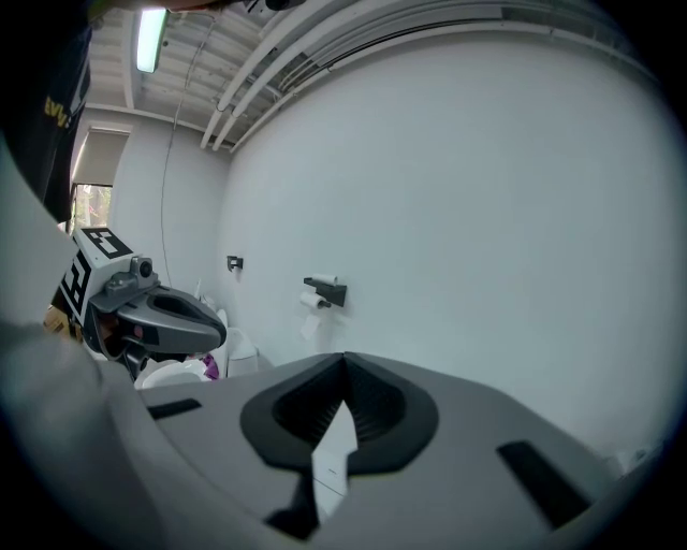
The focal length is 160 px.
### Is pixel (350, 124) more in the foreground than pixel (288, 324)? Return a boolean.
True

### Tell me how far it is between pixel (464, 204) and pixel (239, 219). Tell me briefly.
I get 68.6 inches.

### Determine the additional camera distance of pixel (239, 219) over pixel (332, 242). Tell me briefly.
Around 27.5 inches deeper.

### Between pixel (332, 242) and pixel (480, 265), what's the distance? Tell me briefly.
It's about 22.3 inches.

